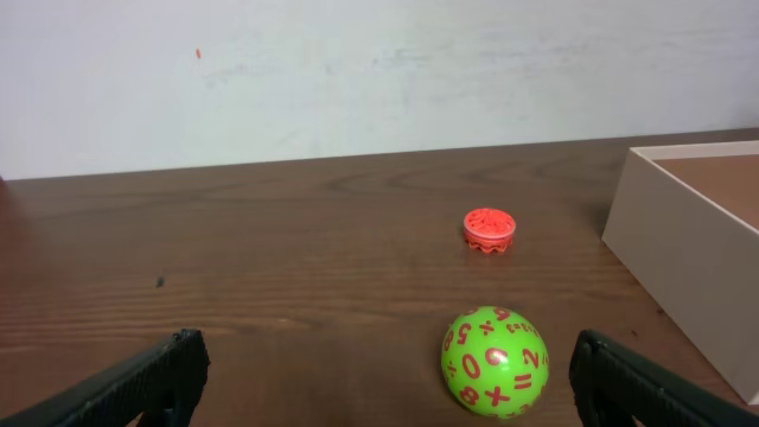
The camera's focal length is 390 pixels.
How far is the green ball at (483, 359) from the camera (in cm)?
22.2
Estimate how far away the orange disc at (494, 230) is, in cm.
38.2
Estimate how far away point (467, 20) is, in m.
0.514
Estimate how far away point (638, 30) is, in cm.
53.4
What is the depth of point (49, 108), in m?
0.540
